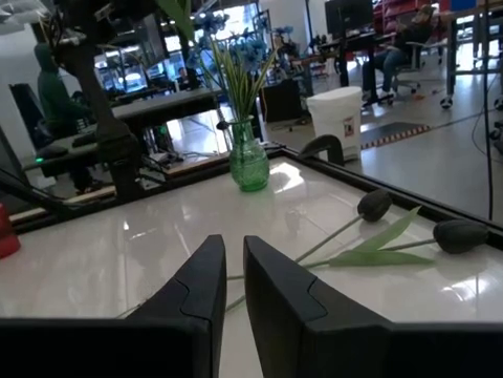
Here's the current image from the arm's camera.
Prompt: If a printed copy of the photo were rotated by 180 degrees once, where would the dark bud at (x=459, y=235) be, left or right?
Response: Left

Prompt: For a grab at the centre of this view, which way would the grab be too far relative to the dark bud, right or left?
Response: Left

